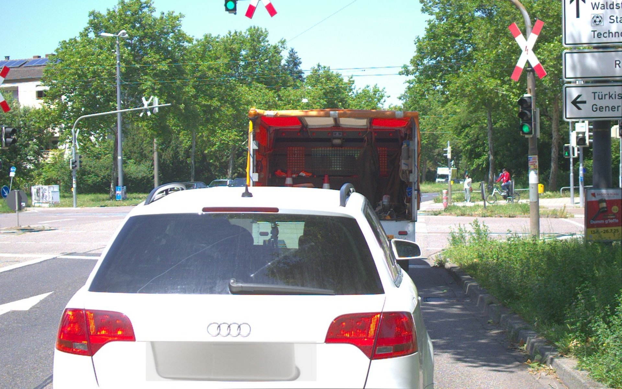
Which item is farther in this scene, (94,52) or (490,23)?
(94,52)

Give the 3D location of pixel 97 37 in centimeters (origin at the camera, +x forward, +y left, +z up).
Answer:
(7865, 1496, 1078)

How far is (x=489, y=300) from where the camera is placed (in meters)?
12.8

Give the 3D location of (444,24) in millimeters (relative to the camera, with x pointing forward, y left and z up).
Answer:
(68264, -8326, 10143)

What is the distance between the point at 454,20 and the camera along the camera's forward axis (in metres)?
71.7

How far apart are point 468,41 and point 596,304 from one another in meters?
65.4

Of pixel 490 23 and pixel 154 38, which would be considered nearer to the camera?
pixel 490 23

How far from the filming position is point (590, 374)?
782cm

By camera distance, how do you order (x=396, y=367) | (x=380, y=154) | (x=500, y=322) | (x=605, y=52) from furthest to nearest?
(x=605, y=52) > (x=380, y=154) > (x=500, y=322) > (x=396, y=367)

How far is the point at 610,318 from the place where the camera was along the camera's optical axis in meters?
8.07

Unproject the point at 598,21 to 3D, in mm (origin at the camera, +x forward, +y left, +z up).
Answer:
(18340, -4783, 2765)

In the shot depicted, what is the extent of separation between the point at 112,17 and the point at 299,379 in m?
76.7

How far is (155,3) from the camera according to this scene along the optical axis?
77394 mm

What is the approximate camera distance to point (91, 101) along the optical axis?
73782 millimetres

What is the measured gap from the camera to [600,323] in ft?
28.0

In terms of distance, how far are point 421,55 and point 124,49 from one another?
20162 mm

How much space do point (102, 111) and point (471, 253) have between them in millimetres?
59218

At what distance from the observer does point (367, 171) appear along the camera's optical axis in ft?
51.0

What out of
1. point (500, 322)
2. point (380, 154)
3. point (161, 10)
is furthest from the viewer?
point (161, 10)

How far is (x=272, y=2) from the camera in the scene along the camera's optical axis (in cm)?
2564

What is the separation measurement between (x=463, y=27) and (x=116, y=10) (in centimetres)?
2418

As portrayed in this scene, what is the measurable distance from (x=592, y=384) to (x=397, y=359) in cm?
353

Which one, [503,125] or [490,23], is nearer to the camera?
[490,23]
